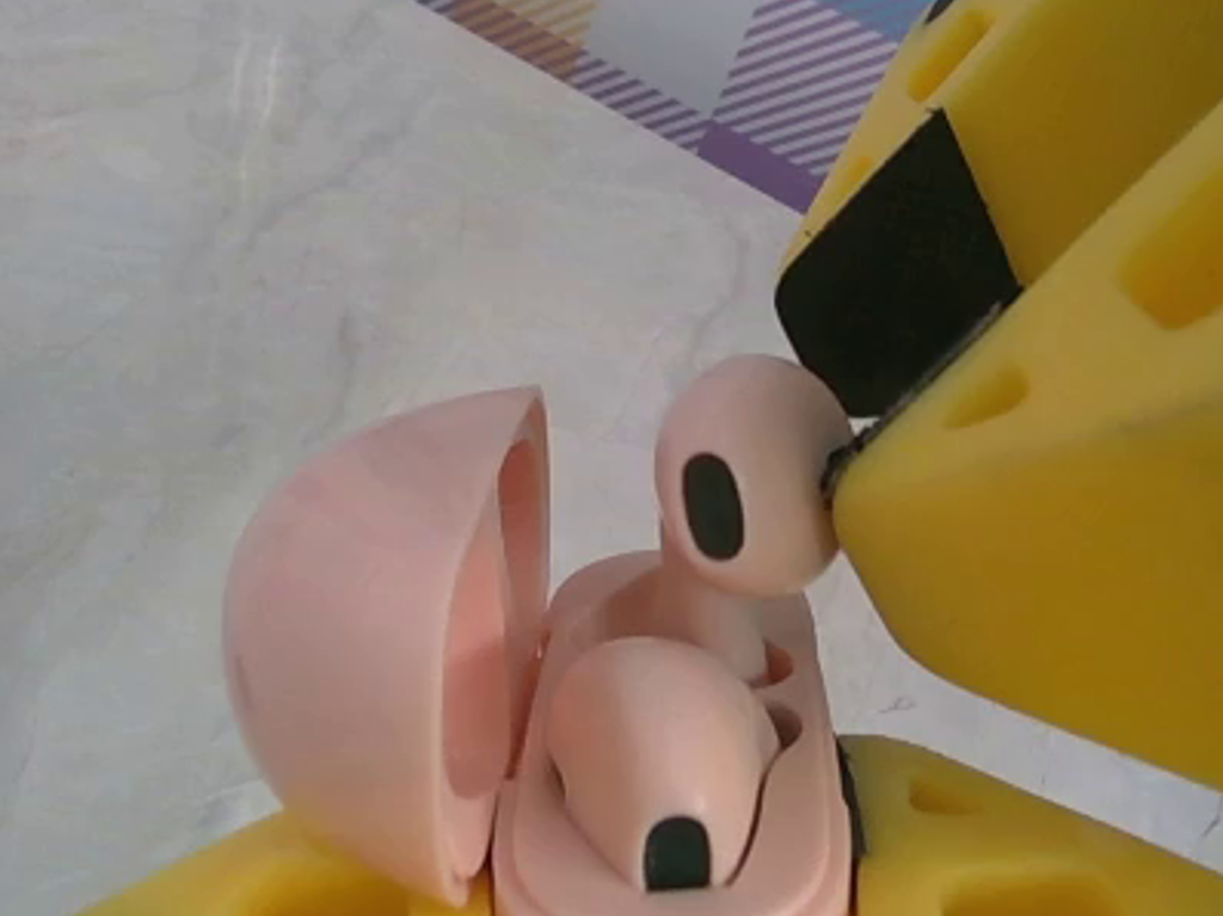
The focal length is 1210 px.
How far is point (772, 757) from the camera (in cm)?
7.7
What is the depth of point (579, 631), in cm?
8.6
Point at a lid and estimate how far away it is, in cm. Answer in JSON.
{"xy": [385, 597], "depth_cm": 6.7}
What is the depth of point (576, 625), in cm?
8.6
